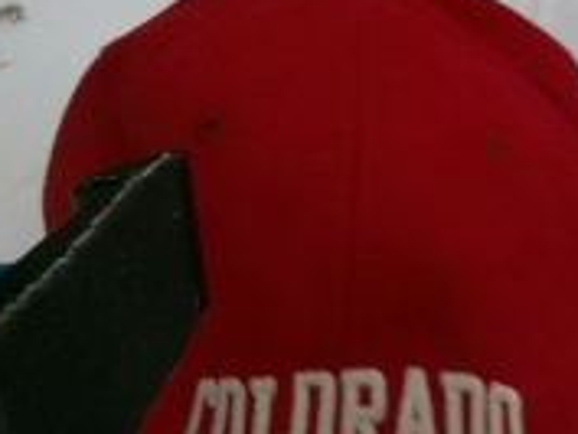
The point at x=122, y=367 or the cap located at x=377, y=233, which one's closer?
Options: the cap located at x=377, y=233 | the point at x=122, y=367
the point at x=122, y=367
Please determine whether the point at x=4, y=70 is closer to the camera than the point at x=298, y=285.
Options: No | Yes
No
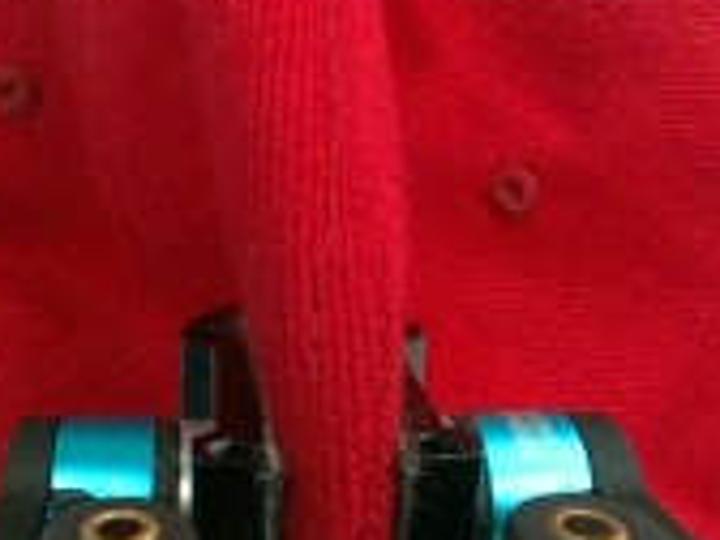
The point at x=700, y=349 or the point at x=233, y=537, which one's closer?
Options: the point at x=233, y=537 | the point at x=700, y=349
the point at x=233, y=537
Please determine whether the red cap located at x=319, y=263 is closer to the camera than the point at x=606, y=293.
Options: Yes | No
Yes
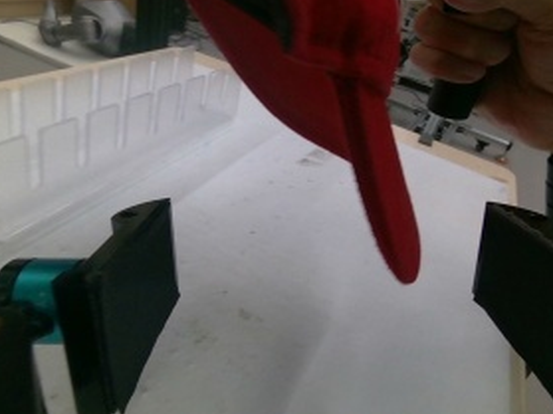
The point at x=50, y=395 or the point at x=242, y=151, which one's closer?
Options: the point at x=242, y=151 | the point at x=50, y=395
the point at x=50, y=395
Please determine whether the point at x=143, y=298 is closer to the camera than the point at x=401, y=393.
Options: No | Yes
Yes
